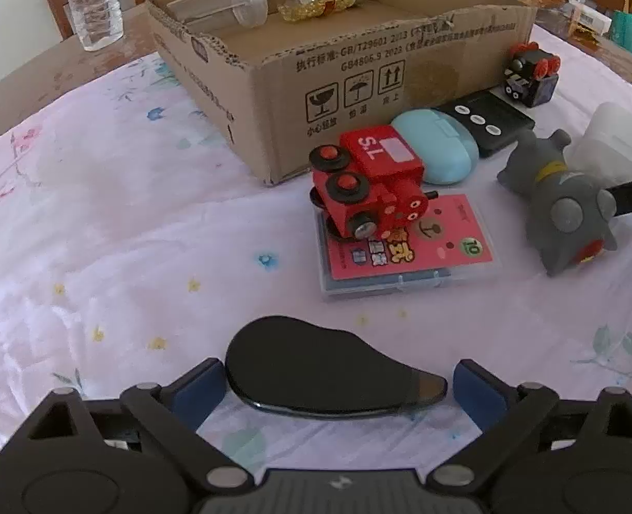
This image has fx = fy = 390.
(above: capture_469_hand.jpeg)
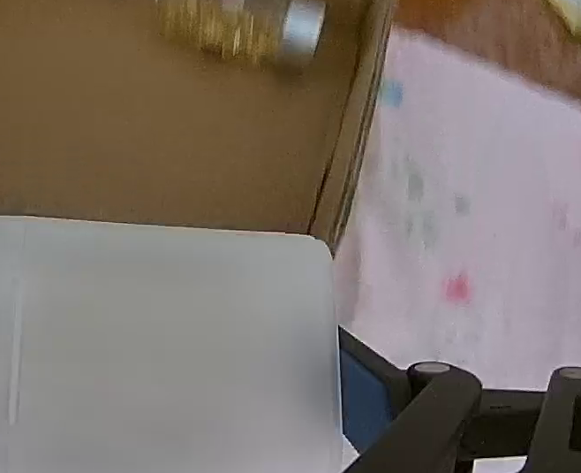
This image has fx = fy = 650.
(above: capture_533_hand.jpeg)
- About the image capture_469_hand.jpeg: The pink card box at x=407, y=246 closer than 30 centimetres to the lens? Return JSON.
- {"result": true}
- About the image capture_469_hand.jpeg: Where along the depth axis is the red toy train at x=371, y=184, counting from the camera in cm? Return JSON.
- {"result_cm": 16.2}
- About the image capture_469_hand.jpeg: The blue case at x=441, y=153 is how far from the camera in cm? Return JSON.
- {"result_cm": 19.7}
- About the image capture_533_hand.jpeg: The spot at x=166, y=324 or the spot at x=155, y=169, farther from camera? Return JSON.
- {"result": "spot at x=155, y=169"}
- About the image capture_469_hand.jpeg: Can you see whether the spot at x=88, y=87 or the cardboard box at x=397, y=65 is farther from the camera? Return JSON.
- {"result": "spot at x=88, y=87"}
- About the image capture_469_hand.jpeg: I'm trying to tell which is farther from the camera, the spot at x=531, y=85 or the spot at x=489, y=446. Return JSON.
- {"result": "spot at x=531, y=85"}
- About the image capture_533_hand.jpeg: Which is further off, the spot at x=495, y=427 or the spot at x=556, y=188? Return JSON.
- {"result": "spot at x=556, y=188"}
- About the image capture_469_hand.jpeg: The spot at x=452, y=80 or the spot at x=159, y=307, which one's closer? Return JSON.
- {"result": "spot at x=159, y=307"}
